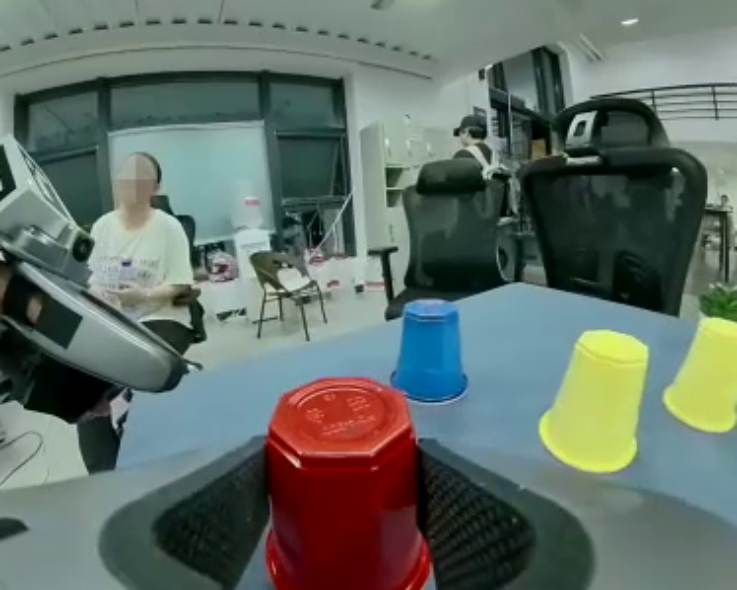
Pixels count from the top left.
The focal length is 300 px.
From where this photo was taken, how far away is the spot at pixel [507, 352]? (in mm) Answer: 333 millimeters
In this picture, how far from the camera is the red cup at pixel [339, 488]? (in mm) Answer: 73 millimeters
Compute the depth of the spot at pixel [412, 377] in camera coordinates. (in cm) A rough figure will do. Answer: 26 centimeters
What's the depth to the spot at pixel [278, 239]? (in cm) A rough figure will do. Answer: 320 centimeters
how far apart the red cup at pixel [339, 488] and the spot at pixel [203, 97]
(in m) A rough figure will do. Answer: 3.67 meters
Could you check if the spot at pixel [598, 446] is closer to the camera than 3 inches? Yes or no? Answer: no
